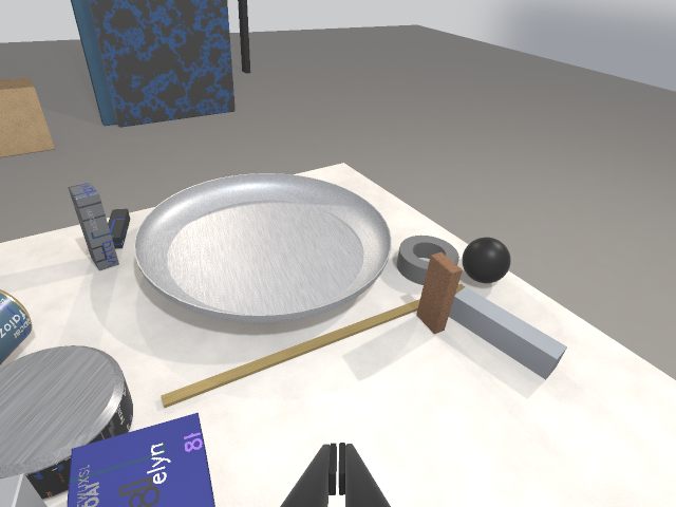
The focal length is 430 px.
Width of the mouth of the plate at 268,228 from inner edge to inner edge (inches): 9
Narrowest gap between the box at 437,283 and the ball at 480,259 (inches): 2
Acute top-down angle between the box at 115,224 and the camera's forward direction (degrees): 16
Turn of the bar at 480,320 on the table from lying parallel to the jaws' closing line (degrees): 46
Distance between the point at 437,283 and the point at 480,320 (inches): 2
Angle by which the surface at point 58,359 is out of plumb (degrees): 90
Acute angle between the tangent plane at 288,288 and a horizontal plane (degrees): 0
